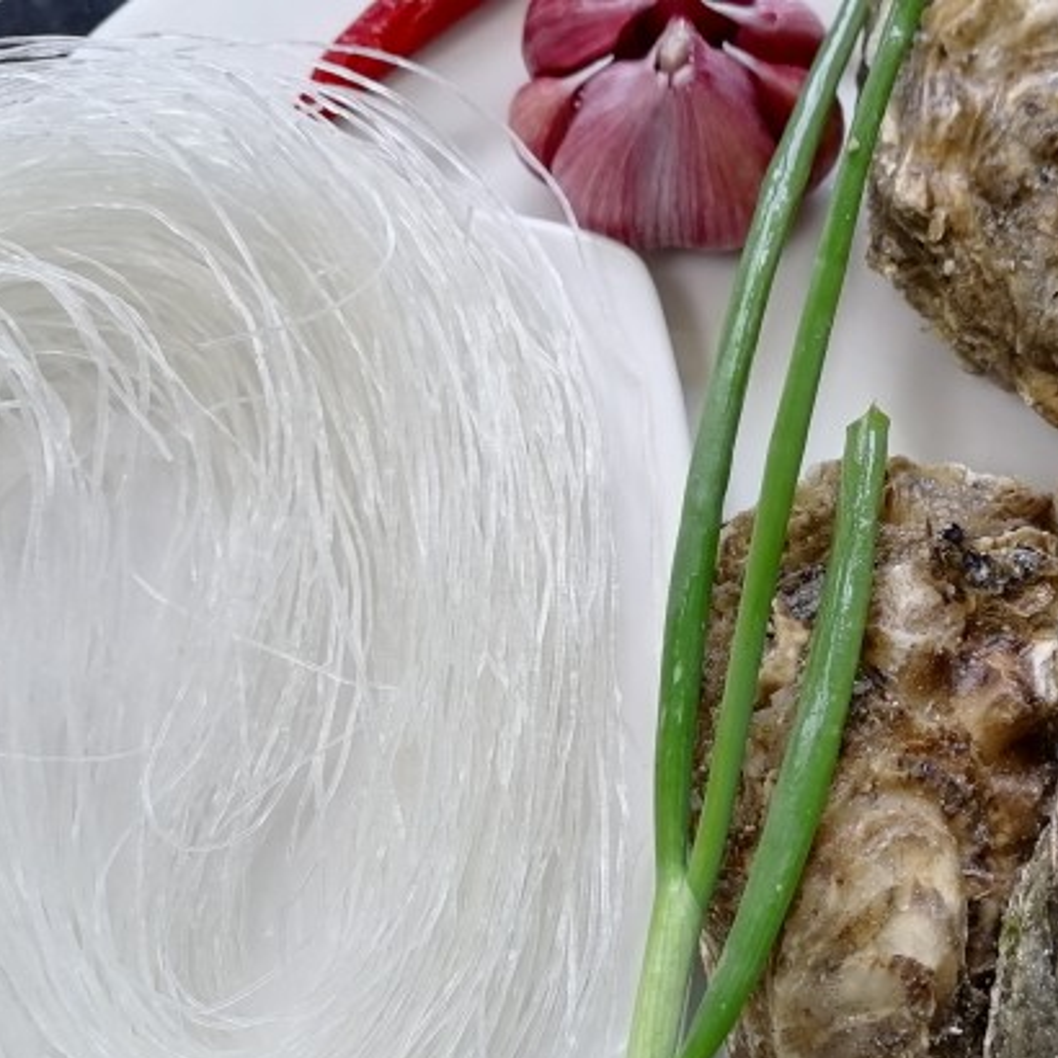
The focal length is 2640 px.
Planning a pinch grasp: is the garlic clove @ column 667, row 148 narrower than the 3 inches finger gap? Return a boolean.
true
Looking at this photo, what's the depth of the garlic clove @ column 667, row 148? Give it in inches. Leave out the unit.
15.9
